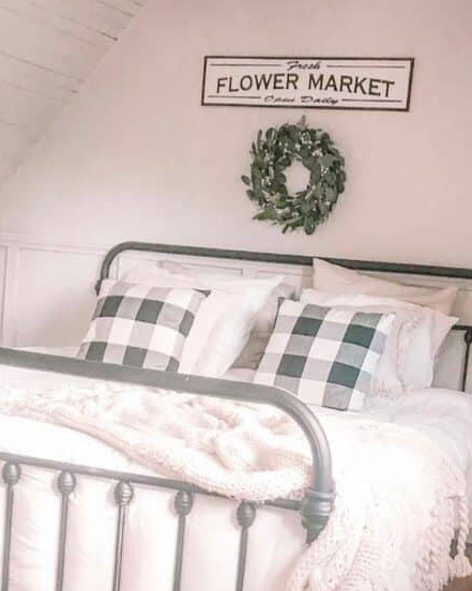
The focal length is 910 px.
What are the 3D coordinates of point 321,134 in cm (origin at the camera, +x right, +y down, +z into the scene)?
(35, -64, 367)

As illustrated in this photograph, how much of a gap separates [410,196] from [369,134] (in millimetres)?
301

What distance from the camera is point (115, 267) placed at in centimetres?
405

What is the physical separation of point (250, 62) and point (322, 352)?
59.2 inches

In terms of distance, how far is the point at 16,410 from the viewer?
2081 millimetres

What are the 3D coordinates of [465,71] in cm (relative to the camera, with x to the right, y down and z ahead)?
(87, -85, 344)

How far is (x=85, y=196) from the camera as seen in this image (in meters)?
4.13

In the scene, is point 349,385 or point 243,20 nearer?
point 349,385

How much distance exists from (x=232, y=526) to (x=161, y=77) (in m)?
2.71

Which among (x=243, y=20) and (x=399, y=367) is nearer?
(x=399, y=367)

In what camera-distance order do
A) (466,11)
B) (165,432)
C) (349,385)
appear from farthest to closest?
(466,11)
(349,385)
(165,432)

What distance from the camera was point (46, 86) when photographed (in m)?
4.02

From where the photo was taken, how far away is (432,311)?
322 centimetres

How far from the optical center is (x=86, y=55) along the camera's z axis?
401cm

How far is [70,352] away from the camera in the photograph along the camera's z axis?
342cm

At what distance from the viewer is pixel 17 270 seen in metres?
4.27

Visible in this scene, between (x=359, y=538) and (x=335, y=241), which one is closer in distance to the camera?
(x=359, y=538)

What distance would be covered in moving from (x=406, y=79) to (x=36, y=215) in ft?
5.84

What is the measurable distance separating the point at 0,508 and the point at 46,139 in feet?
8.73

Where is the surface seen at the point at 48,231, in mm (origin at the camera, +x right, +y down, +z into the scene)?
(-847, -285, 4205)

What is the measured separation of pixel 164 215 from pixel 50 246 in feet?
1.91

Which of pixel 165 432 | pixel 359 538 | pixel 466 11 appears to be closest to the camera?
pixel 359 538

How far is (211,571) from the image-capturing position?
5.50 ft
